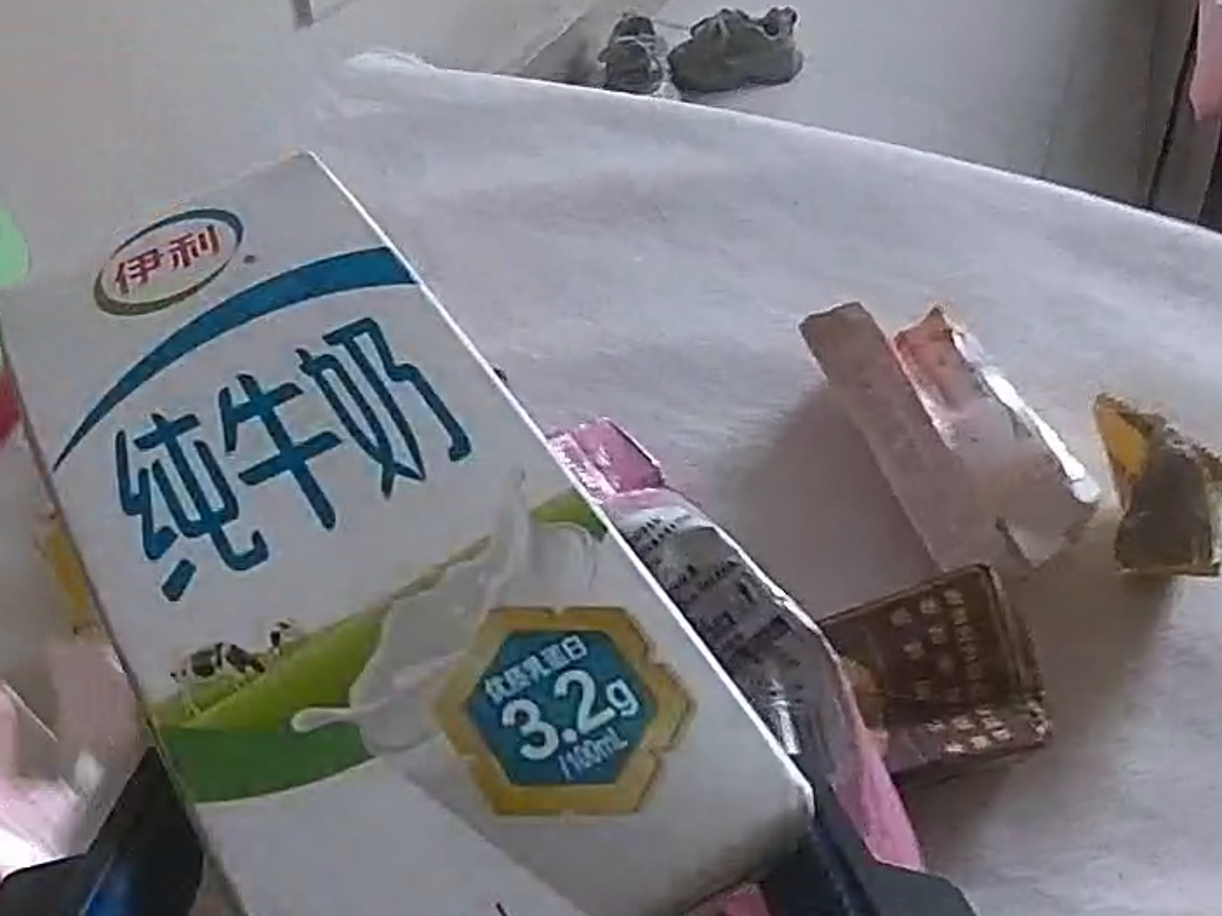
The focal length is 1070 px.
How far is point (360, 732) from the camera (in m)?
0.096
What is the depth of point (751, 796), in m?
0.092
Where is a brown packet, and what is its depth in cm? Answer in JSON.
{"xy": [946, 678], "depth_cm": 24.6}
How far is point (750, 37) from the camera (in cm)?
121.8
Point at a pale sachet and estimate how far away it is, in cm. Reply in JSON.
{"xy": [963, 431], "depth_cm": 27.8}
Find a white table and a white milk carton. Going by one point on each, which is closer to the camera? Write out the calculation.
White table: at (1172, 730), depth ≈ 24.9 cm
White milk carton: at (372, 588), depth ≈ 10.5 cm
Depths: 10.5 < 24.9
Answer: white milk carton
